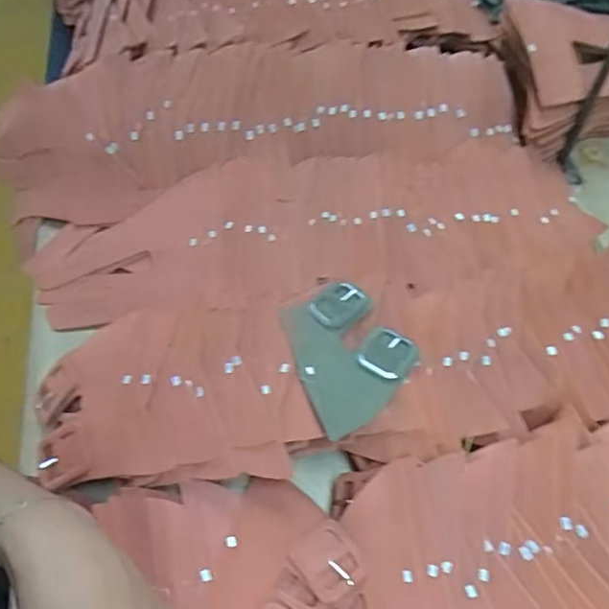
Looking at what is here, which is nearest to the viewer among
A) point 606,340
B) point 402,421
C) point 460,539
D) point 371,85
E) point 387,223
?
point 460,539

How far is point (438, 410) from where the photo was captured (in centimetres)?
43.7

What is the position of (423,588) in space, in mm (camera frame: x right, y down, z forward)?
(84, 200, 378)

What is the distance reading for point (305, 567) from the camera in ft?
1.31

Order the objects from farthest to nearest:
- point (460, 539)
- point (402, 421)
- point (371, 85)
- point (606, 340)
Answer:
point (371, 85)
point (606, 340)
point (402, 421)
point (460, 539)

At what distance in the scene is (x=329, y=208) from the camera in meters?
0.59

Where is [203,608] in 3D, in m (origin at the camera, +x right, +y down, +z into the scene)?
(-0.070, 0.212, 0.383)

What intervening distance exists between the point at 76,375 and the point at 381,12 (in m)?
0.54

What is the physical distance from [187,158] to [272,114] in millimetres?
109

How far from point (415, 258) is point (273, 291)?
146 mm

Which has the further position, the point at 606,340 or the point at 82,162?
the point at 82,162

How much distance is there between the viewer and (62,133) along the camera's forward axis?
0.62m

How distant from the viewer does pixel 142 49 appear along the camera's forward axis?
0.64 meters

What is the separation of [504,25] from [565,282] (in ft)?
1.24

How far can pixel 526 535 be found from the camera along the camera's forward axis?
0.38 metres

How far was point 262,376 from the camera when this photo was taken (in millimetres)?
471

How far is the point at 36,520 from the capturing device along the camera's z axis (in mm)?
300

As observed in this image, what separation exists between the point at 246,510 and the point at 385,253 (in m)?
0.27

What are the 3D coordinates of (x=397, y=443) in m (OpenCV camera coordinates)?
(0.073, 0.108, 0.429)

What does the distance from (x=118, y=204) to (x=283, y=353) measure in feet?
0.88

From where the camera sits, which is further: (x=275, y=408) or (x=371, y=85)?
(x=371, y=85)

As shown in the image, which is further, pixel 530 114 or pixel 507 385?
pixel 530 114

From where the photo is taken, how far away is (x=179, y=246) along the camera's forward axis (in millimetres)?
584
